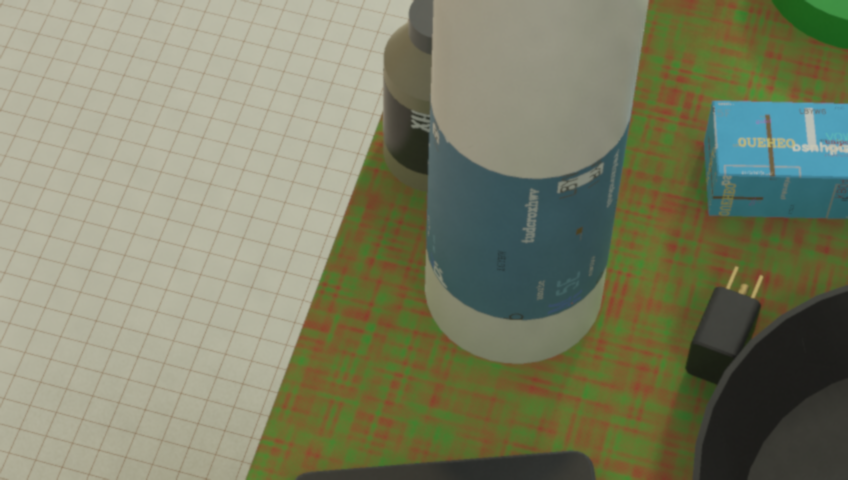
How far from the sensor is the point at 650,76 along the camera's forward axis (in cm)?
115.7

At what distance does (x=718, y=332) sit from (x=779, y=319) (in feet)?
0.099

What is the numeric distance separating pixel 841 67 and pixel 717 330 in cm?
20.4

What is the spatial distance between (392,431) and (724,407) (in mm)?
157

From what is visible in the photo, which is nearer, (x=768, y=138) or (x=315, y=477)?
(x=315, y=477)

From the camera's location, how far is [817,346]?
1.036m

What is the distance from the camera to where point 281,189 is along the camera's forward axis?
2.170 m

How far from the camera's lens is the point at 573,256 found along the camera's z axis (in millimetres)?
990

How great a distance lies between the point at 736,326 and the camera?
3.395 ft

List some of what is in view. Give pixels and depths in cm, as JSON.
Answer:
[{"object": "charger", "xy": [723, 330], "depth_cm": 103.4}]

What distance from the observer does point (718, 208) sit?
1101mm

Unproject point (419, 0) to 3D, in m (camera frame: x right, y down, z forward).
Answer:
(-0.002, -0.114, 1.041)

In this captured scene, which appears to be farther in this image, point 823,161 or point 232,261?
point 232,261

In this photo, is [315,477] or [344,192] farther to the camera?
[344,192]

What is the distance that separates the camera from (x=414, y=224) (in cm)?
110.2

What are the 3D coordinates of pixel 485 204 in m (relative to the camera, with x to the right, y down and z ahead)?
(0.027, -0.015, 0.953)

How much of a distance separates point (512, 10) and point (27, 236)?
4.426 ft

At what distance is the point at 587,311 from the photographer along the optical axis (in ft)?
3.438
